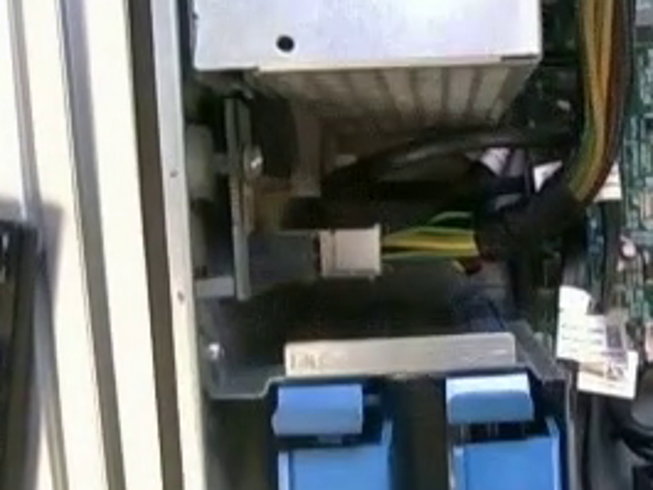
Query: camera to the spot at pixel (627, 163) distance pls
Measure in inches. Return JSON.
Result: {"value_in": 12.3}
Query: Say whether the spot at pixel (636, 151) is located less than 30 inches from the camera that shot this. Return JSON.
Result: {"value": true}
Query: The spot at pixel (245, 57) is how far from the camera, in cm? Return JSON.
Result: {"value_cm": 17.8}
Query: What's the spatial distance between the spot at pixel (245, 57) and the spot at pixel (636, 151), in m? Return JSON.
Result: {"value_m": 0.179}
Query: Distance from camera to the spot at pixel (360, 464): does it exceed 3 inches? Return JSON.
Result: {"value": true}
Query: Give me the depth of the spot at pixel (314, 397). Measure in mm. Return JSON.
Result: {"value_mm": 188}
